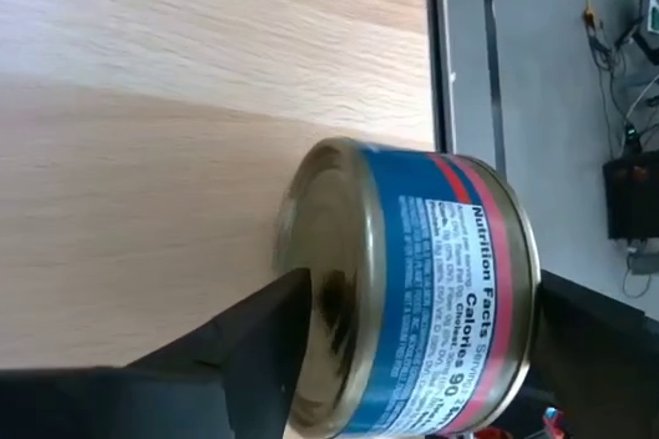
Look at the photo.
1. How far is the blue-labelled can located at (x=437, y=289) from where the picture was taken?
0.083 m, roughly.
